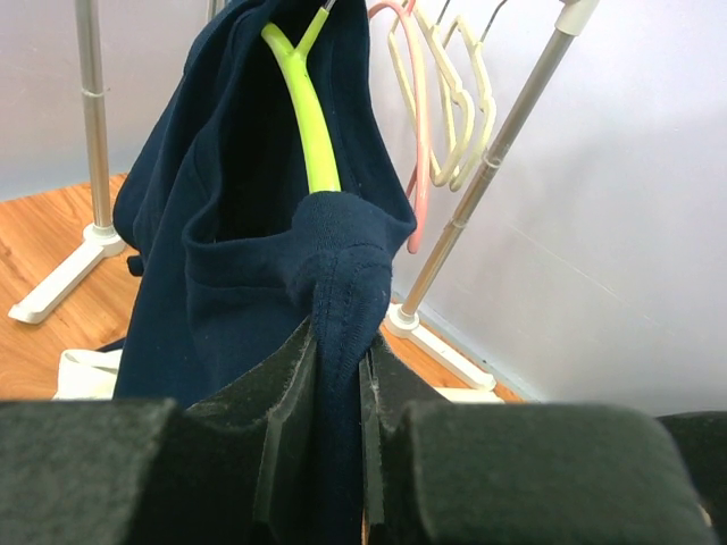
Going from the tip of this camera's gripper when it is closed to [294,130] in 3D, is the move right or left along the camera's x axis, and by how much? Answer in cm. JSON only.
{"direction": "left", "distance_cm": 2.2}

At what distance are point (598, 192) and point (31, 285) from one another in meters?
0.796

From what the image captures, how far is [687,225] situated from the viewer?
557mm

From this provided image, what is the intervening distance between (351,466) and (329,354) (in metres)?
0.026

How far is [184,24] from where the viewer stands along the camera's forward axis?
0.816 meters

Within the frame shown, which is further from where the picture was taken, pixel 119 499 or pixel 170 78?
pixel 170 78

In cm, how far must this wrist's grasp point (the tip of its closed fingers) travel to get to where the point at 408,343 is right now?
62.9

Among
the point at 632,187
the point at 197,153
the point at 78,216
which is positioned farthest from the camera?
the point at 78,216

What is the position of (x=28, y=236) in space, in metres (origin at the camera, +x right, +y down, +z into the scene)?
(-0.507, -0.050, 0.668)

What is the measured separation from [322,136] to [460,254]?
2.113 feet

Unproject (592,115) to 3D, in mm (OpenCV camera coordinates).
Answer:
(304, -202, 573)

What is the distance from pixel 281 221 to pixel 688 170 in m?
0.561

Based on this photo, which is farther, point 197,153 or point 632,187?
point 632,187

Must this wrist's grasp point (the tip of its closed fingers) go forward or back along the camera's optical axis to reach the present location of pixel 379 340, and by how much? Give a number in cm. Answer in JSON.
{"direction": "back", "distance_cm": 3.1}

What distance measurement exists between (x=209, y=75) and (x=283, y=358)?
0.147m

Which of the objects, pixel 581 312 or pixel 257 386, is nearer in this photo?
pixel 257 386

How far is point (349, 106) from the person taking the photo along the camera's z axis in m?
0.192

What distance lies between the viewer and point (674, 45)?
50.2 cm

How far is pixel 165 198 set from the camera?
0.208 meters

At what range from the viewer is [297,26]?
7.27 inches

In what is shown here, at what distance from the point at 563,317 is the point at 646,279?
133 millimetres

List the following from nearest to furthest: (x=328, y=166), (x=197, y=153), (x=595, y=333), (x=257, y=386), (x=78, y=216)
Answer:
(x=257, y=386)
(x=328, y=166)
(x=197, y=153)
(x=595, y=333)
(x=78, y=216)

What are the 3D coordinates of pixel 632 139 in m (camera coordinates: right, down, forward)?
(0.347, -0.167, 0.558)

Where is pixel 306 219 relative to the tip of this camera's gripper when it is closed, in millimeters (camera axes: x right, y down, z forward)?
(-10, -35, -15)

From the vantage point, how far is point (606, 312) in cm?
65.7

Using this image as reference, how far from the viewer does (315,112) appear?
0.153 meters

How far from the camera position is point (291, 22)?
0.185m
